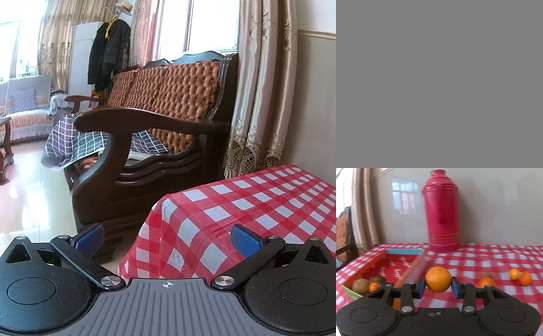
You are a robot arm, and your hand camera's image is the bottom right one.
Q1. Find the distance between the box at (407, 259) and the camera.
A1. 37.1 cm

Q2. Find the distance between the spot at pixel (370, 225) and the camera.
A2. 61.3 cm

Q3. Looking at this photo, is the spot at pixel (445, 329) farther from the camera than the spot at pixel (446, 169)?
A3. no

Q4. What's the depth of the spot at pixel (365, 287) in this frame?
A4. 20.8 cm

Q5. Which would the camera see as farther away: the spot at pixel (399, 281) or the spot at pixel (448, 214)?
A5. the spot at pixel (448, 214)

